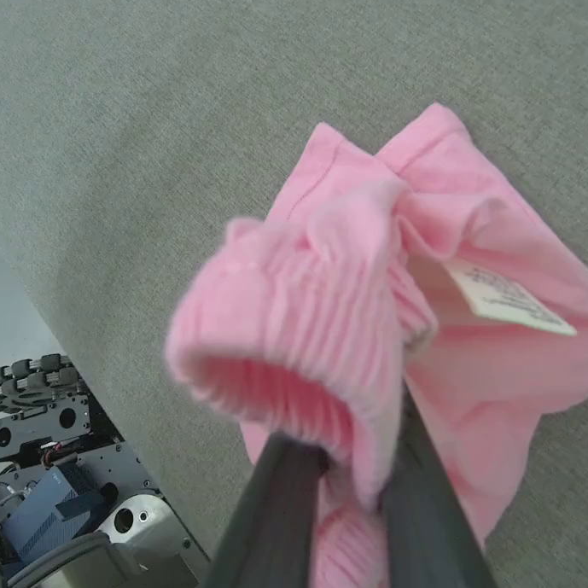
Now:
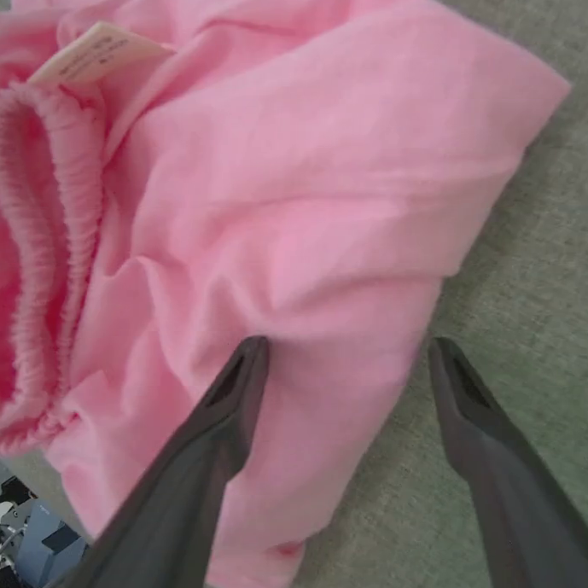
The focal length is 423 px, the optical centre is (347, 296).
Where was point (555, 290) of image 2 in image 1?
out of view
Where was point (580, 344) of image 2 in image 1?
out of view
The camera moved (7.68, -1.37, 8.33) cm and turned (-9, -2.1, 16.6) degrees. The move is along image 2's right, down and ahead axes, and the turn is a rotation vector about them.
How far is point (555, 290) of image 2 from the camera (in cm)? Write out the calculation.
Same point in image 1: out of view, so can't triangulate
Depth by eye ≈ 10.3 cm
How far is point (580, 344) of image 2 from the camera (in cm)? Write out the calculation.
Same point in image 1: out of view, so can't triangulate
Depth by eye ≈ 10.2 cm
